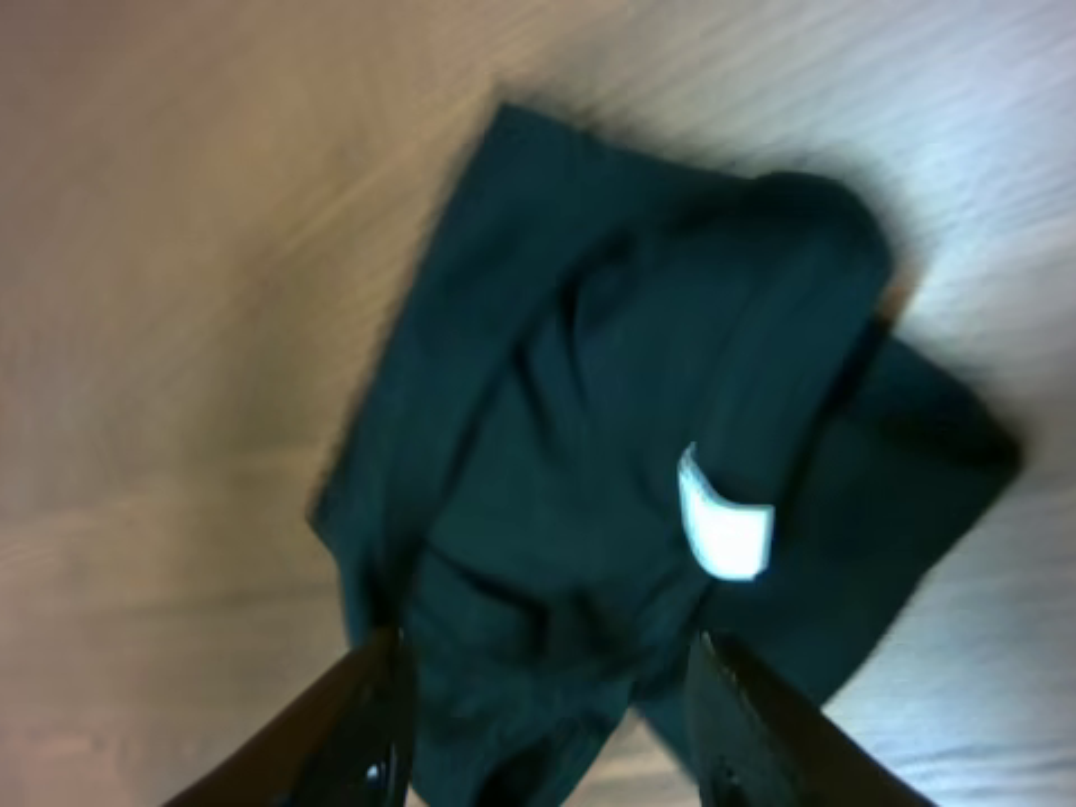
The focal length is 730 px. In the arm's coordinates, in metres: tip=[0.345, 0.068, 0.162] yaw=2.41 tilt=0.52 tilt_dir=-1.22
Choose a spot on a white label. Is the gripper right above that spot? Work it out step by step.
White label: pixel (727, 527)
Spot straight below the gripper: (746, 456)
Error right in the image ≈ -0.004 m
Error up in the image ≈ -0.021 m
Image right, in the arm's axes = (cos(yaw), sin(yaw)) = (cos(2.41), sin(2.41)) = (-0.744, 0.668)
Image up, in the arm's axes = (-sin(yaw), cos(yaw)) = (-0.668, -0.744)
Move = error right × image right + error up × image up = -0.004 × (-0.744, 0.668) + (-0.021) × (-0.668, -0.744) = (0.017, 0.013) m
Target = tip + move = (0.345, 0.068) + (0.017, 0.013) = (0.362, 0.081) m
Distance to move = √(0.017² + 0.013²) = 0.021 m
Lined up (within 0.02 m)? 0.021 ≥ 0.02, so no
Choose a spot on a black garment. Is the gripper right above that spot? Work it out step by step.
Black garment: pixel (637, 321)
Spot straight below the gripper: (746, 456)
Error right in the image ≈ -0.033 m
Error up in the image ≈ 0.035 m
Image right, in the arm's axes = (cos(yaw), sin(yaw)) = (cos(2.41), sin(2.41)) = (-0.744, 0.668)
Image up, in the arm's axes = (-sin(yaw), cos(yaw)) = (-0.668, -0.744)
Move = error right × image right + error up × image up = -0.033 × (-0.744, 0.668) + 0.035 × (-0.668, -0.744) = (0.001, -0.048) m
Target = tip + move = (0.345, 0.068) + (0.001, -0.048) = (0.346, 0.020) m
Distance to move = √(0.001² + (-0.048)²) = 0.048 m
Lined up (within 0.02 m)? 0.048 ≥ 0.02, so no
